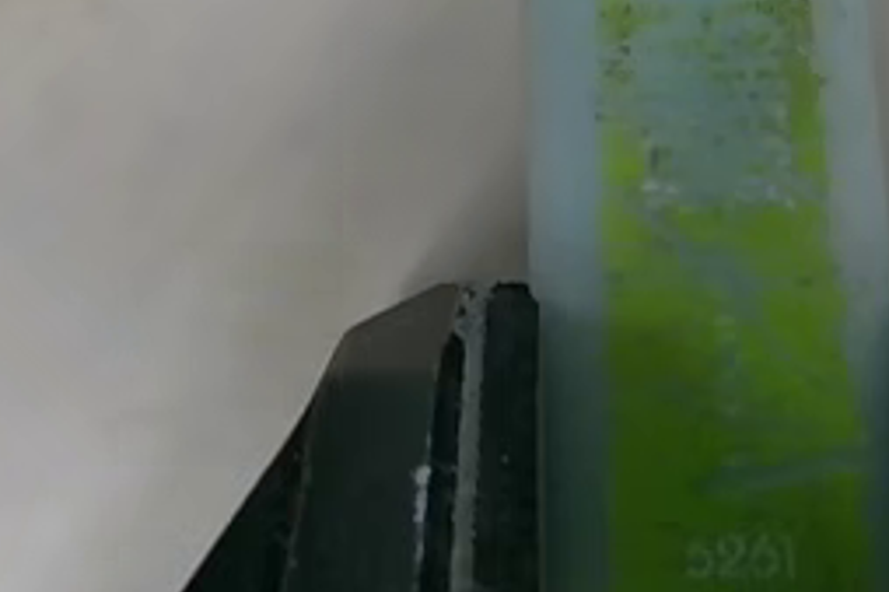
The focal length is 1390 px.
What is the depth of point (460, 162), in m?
0.10
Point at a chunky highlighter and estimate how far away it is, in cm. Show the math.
Position in the image: (719, 187)
Opposite edges: (534, 148), (877, 138)
Span in pixels = sqrt((877 - 534)^2 + (148 - 138)^2) = 343 px
True span ≈ 2.1 cm
Distance from the camera = focal length * true span / span in pixels = 1390 * 2.1 / 343 = 8.5 cm
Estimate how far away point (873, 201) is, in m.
0.09
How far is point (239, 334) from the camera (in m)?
0.10
